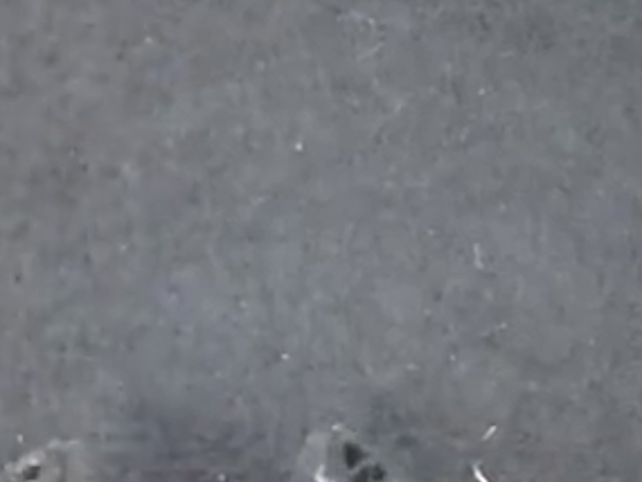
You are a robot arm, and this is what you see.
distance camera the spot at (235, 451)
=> About 133mm.
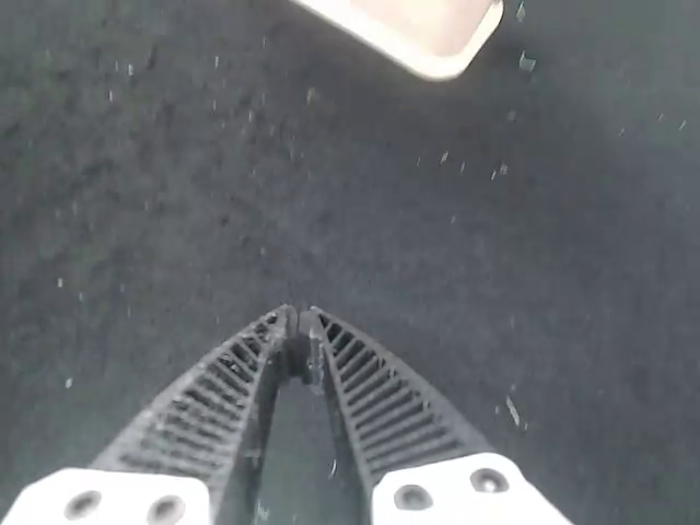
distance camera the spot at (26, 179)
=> About 173mm.
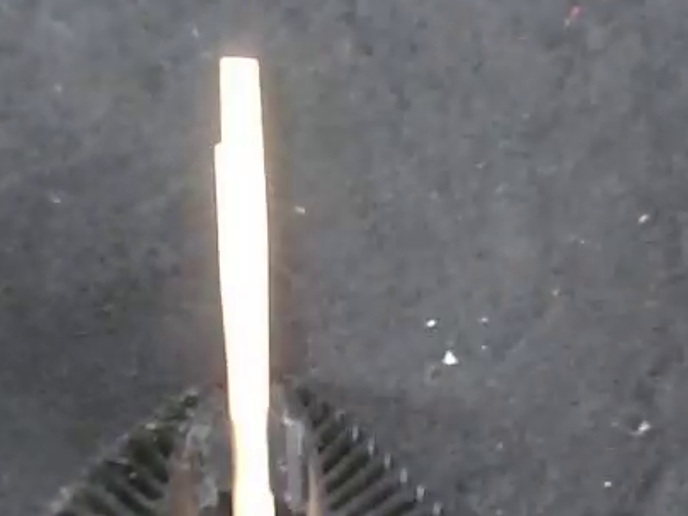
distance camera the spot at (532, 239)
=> About 107mm.
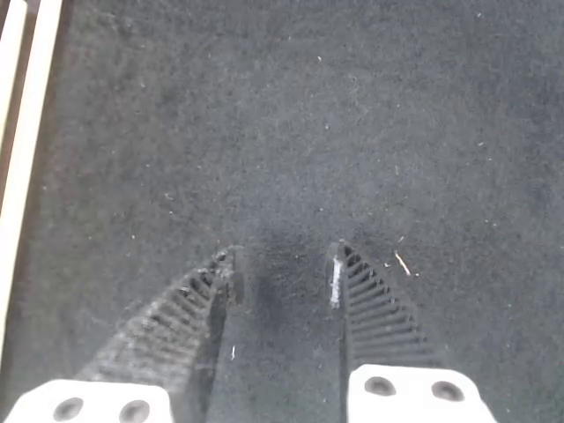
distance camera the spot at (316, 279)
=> About 136mm.
